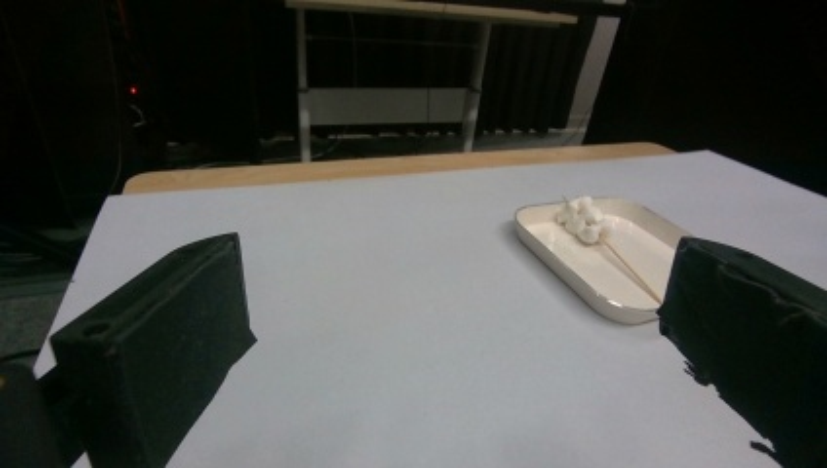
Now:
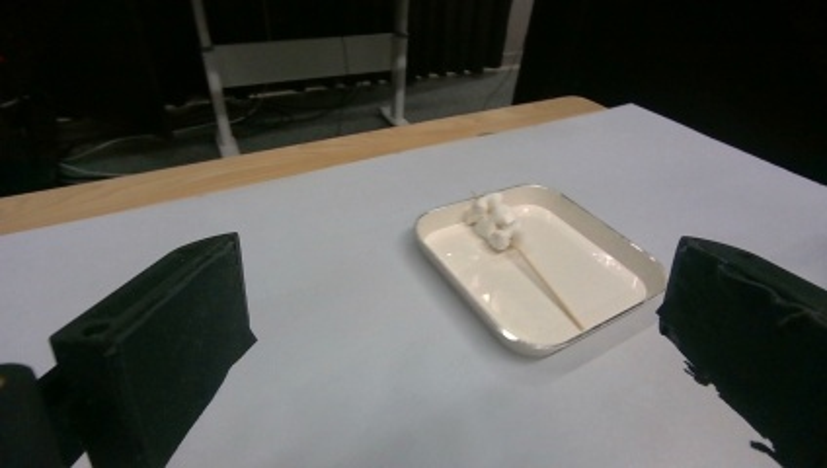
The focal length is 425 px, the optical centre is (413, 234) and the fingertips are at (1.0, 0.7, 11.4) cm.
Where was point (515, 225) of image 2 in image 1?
[604, 223]
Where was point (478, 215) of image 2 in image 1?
[569, 215]
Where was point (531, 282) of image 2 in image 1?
[617, 270]
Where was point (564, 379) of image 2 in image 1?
[652, 342]
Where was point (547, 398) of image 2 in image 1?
[636, 354]
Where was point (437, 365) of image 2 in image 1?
[539, 317]
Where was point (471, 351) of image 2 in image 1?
[566, 312]
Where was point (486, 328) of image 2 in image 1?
[579, 297]
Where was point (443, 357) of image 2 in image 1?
[543, 313]
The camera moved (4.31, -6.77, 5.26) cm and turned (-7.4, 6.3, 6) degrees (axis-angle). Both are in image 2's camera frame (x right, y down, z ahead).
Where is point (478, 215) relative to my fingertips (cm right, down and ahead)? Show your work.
In image 1: (569, 215)
Lens distortion: small
Corrected for the turn = (569, 215) rotated by (7.4, -6.3, -6) degrees = (514, 147)
Shift in y = 147 - 215 = -68 px
Pixels from centre = 147 - 234 = -87 px
Depth = (focal length · move down - pixels from centre · move ahead) / shift = (425 · (-6.77) - (-87) · 5.26) / (-68) = (-2877.25 - (-457.62)) / (-68) = -2419.63 / (-68) = 35.6 cm
Right of the camera = (x - centre x) · depth / focal length = (478 - 413) · 35.6 / 425 = 5.4 cm
Down from the camera = (y - centre y) · depth / focal length = (215 - 234) · 35.6 / 425 = -1.6 cm
From the fingertips = (right, down, depth) - fingertips = (5.4, -1.6, 35.6) - (1.0, 0.7, 11.4) = (4.4, -2.3, 24.2) cm
Between the fingers? no
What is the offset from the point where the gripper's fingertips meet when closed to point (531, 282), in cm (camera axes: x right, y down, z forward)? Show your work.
In image 1: (617, 270)
Lens distortion: small
Corrected for the turn = (617, 270) rotated by (7.4, -6.3, -6) degrees = (562, 196)
Shift in y = 196 - 282 = -86 px
Pixels from centre = 196 - 234 = -38 px
Depth = (focal length · move down - pixels from centre · move ahead) / shift = (425 · (-6.77) - (-38) · 5.26) / (-86) = (-2877.25 - (-199.88)) / (-86) = -2677.37 / (-86) = 31.1 cm
Right of the camera = (x - centre x) · depth / focal length = (531 - 413) · 31.1 / 425 = 8.6 cm
Down from the camera = (y - centre y) · depth / focal length = (282 - 234) · 31.1 / 425 = 3.5 cm
From the fingertips = (right, down, depth) - fingertips = (8.6, 3.5, 31.1) - (1.0, 0.7, 11.4) = (7.6, 2.8, 19.7) cm
Between the fingers? no
